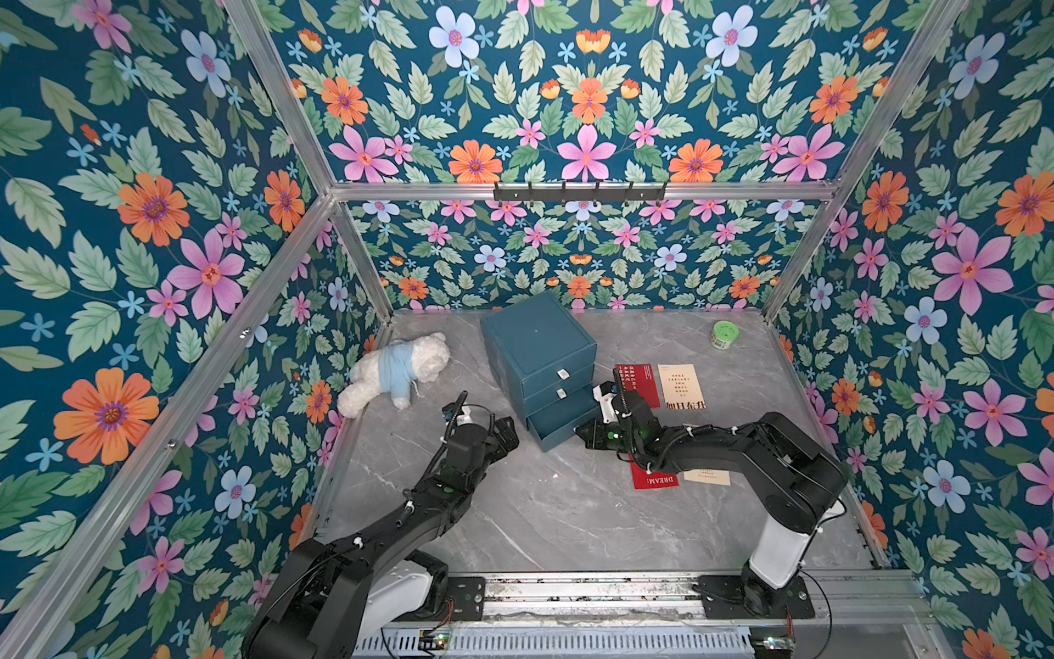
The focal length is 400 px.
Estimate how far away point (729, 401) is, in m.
1.032
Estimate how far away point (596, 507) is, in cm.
86.1
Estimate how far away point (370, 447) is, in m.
0.950
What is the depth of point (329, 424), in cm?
99.5
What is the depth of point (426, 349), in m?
1.005
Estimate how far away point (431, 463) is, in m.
0.704
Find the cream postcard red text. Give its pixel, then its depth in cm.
(680, 385), 106.0 cm
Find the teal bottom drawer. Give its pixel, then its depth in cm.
(554, 429), 89.9 cm
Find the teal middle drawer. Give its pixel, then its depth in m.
(557, 398), 0.922 m
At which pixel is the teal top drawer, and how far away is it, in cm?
(583, 374), 90.2 cm
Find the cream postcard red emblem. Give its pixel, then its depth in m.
(694, 474), 0.903 m
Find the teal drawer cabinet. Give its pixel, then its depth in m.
(548, 358), 0.831 m
